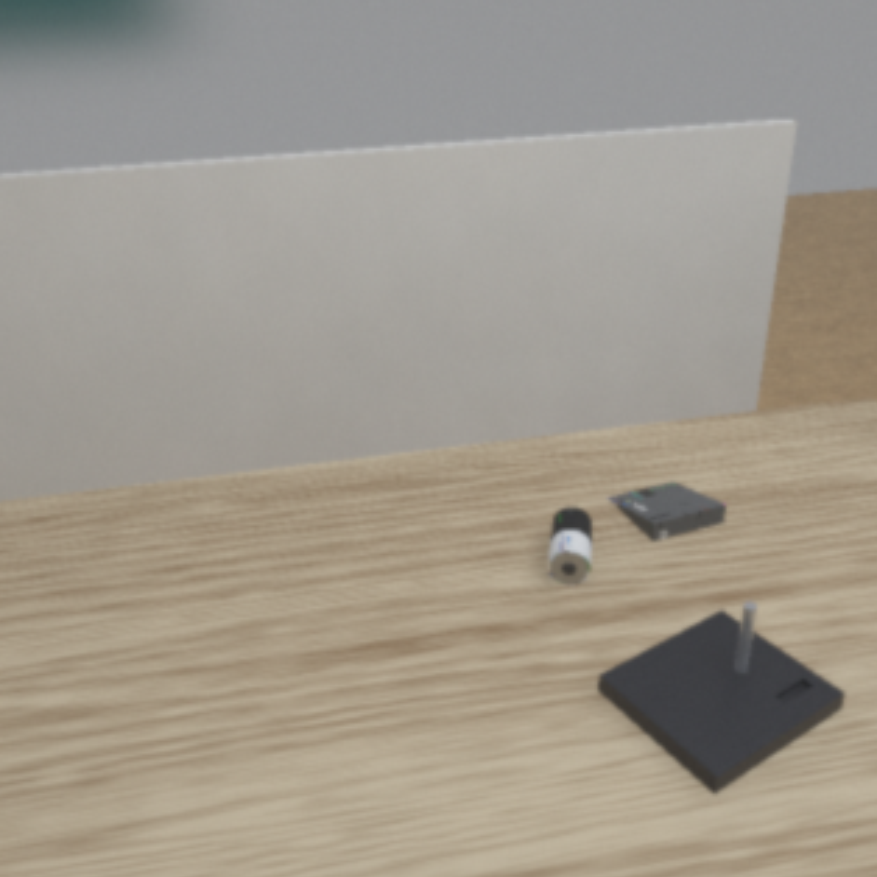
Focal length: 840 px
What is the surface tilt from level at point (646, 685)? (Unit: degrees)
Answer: 0
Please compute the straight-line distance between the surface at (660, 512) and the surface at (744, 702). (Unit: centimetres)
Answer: 17.4
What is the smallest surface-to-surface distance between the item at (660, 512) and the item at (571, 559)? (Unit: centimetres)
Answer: 3.6
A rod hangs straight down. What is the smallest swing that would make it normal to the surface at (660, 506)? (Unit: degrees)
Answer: 12
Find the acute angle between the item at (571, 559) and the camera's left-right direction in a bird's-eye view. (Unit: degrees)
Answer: 80
